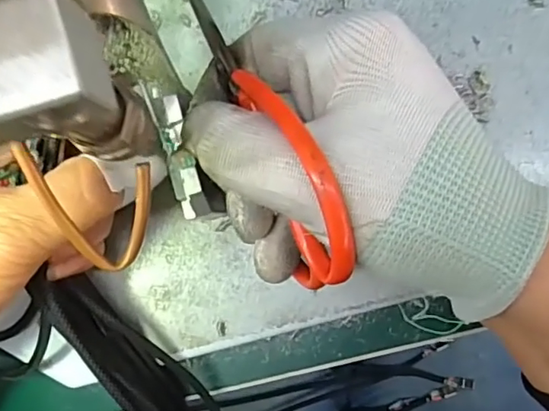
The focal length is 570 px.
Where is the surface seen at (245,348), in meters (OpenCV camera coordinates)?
(-0.013, 0.066, 0.256)

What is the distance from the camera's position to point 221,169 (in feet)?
0.571

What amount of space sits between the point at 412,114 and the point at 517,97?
97mm

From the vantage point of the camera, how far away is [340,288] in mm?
238

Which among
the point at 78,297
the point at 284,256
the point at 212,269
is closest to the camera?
the point at 284,256

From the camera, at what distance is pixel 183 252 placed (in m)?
0.247

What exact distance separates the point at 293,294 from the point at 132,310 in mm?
71

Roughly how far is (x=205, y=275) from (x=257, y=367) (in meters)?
0.051

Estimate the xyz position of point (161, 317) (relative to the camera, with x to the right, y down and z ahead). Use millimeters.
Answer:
(-49, 49, 247)

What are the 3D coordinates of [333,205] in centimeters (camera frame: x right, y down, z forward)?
(1.7, 0.1, 16.1)

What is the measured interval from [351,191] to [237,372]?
0.428ft

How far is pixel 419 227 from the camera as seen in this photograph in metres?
0.158

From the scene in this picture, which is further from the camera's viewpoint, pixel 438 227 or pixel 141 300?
pixel 141 300

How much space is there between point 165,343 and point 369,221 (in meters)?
0.125

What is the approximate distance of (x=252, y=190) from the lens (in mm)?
174

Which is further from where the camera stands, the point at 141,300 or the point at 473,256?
the point at 141,300

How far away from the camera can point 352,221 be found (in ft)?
0.537

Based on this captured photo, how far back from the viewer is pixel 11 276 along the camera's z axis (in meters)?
0.179

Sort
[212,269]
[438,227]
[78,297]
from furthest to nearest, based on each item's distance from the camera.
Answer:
[212,269]
[78,297]
[438,227]

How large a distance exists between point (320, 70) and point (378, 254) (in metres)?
0.060

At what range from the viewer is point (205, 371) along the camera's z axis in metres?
0.260

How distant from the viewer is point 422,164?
0.523ft

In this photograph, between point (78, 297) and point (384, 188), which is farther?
point (78, 297)
